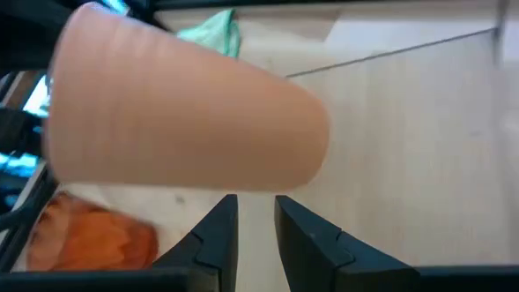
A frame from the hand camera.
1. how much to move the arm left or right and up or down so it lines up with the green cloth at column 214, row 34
4.3 cm to the left, 7.8 cm up
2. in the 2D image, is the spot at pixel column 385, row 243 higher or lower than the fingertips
lower
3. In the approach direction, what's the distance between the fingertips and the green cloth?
35.8 cm
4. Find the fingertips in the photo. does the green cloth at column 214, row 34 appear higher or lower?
higher
